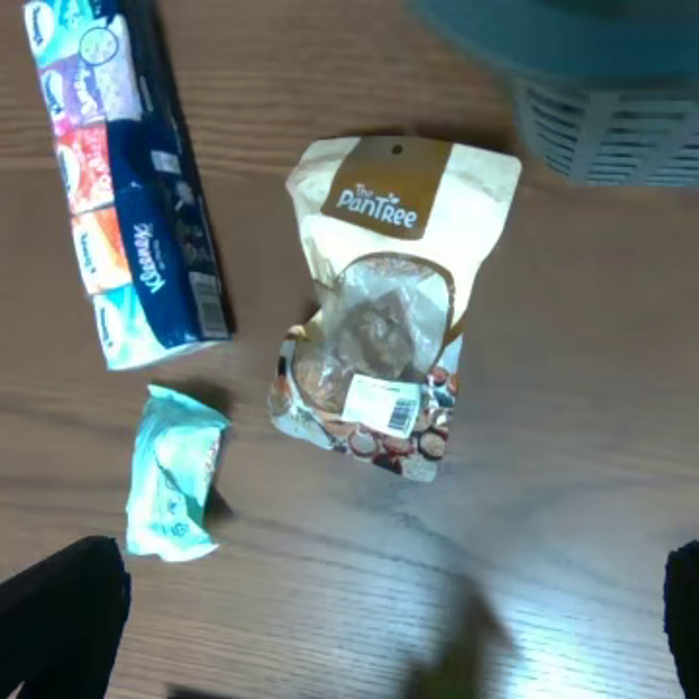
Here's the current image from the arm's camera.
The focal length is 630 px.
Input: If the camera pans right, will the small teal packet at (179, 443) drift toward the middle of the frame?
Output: No
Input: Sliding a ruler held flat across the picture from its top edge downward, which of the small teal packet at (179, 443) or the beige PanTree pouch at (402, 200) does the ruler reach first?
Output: The beige PanTree pouch
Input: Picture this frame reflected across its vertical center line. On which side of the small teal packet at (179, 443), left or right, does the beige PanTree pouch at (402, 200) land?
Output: Left
